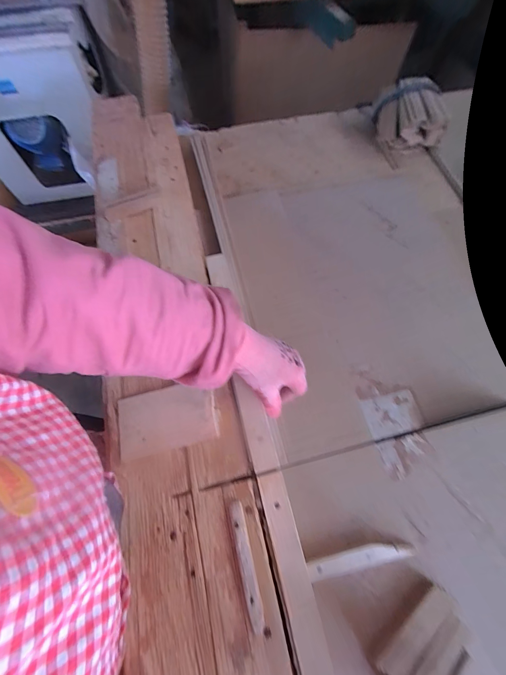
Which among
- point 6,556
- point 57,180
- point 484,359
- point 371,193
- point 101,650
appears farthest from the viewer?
point 57,180

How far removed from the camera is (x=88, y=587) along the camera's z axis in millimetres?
165

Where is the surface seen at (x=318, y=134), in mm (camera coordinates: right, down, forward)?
(152, -467, 677)

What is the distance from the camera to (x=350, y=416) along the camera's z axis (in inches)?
17.04

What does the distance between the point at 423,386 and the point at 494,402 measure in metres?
0.105

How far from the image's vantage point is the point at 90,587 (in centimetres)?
16.7

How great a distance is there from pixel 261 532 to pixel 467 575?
258mm

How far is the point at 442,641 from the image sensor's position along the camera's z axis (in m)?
0.318

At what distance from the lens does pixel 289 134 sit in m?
0.677

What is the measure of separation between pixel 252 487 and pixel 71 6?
1.582 meters

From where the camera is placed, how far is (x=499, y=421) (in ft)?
1.406

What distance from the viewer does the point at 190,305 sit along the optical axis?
0.284m

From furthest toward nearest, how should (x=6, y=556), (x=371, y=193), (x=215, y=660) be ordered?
(x=371, y=193)
(x=215, y=660)
(x=6, y=556)

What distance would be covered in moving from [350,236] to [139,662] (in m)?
0.660

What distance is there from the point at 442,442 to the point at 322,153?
2.019 ft

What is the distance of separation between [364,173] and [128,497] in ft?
2.431

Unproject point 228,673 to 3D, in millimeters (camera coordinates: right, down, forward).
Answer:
(-24, 336, 294)

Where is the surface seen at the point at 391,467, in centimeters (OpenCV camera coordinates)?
(18.9, 17.6, 40.0)

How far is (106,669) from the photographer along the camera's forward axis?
0.172 meters

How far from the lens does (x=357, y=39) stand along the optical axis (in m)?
1.158

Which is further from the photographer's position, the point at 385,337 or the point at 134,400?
the point at 385,337

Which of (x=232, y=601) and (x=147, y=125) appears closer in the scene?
(x=232, y=601)

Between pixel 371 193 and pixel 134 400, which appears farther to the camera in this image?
pixel 371 193
